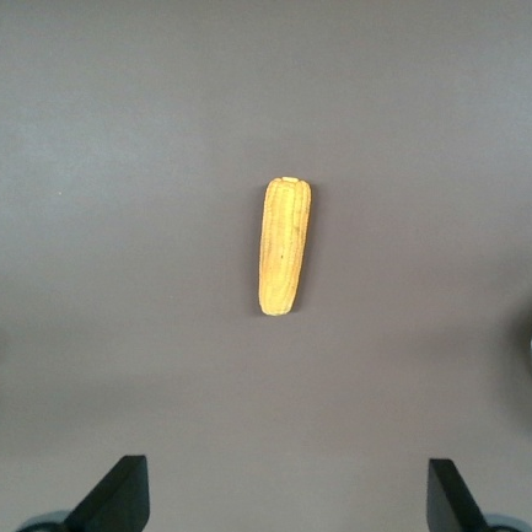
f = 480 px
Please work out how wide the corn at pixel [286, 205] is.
4.7 cm.
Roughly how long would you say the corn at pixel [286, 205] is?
15.6 cm.
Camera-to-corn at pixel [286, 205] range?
51.1 cm.
